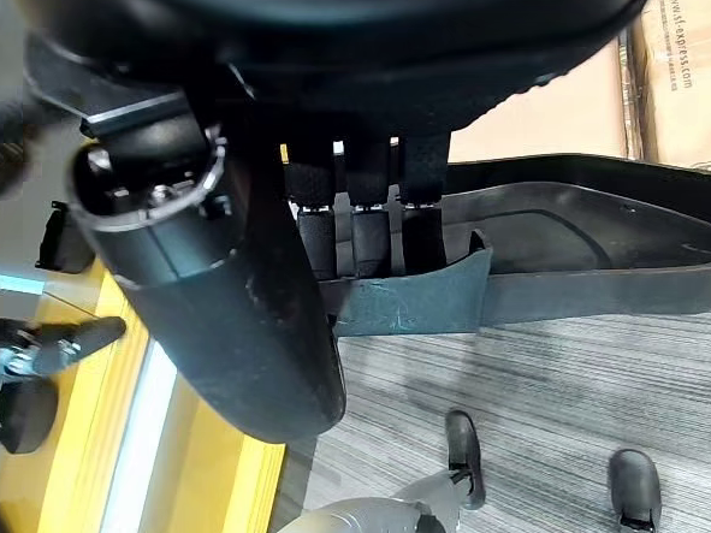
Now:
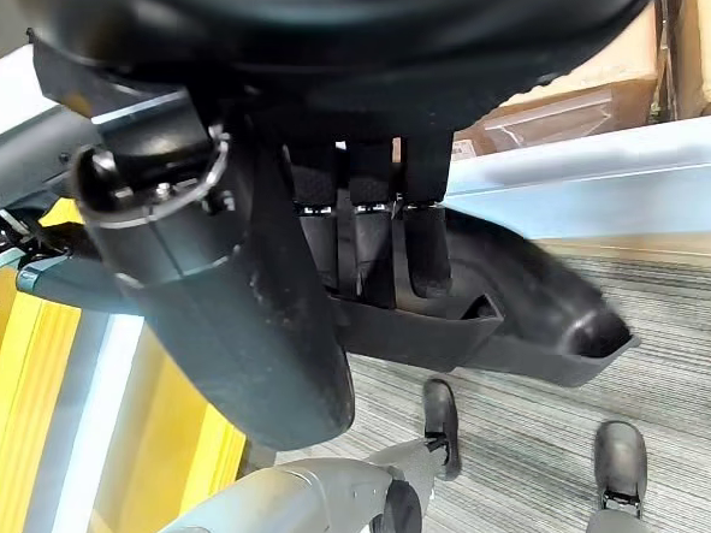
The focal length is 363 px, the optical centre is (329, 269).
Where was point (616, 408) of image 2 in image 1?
[629, 437]
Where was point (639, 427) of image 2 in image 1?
[651, 455]
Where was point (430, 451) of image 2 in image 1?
[454, 484]
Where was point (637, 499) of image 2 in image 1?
[651, 525]
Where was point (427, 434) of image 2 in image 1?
[451, 466]
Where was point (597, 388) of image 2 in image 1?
[610, 418]
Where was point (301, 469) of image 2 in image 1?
[340, 511]
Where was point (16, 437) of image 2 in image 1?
[85, 483]
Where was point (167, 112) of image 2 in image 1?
on the gripper
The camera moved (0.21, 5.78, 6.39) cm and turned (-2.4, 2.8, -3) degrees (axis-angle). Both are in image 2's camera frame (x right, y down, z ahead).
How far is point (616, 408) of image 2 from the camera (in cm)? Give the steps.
Same point in image 1: (629, 437)
Lens distortion: small
Corrected for the turn = (629, 437) rotated by (2.4, -2.8, 3) degrees = (587, 427)
Shift in x = 587 - 616 = -29 px
Pixels from centre = 587 - 329 = 258 px
Depth = (focal length * move right - pixels from centre * move ahead) / shift = (363 * 0.21 - 258 * 6.39) / (-29) = (76.23 - 1648.62) / (-29) = -1572.39 / (-29) = 54.2 cm
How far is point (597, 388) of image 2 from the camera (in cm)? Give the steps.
Same point in image 1: (610, 418)
Lens distortion: small
Corrected for the turn = (610, 418) rotated by (2.4, -2.8, 3) degrees = (571, 409)
Shift in x = 571 - 597 = -26 px
Pixels from centre = 571 - 329 = 242 px
Depth = (focal length * move right - pixels from centre * move ahead) / shift = (363 * 0.21 - 242 * 6.39) / (-26) = (76.23 - 1546.38) / (-26) = -1470.15 / (-26) = 56.5 cm
